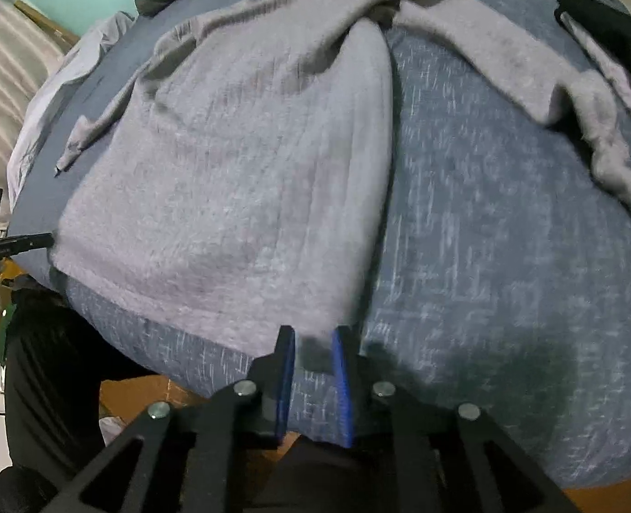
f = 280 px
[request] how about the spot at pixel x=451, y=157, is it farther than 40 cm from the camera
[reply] Nope
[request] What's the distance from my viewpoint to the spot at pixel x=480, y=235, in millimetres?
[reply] Roughly 148 mm from the viewpoint.
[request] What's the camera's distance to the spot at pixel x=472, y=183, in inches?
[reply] I'd say 6.4 in.
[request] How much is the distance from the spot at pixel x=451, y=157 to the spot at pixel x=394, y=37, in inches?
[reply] Approximately 8.3 in.
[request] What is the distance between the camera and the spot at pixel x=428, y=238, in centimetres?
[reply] That's 15.9 cm.
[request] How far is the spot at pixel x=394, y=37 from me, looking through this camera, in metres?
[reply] I'd say 0.253 m.
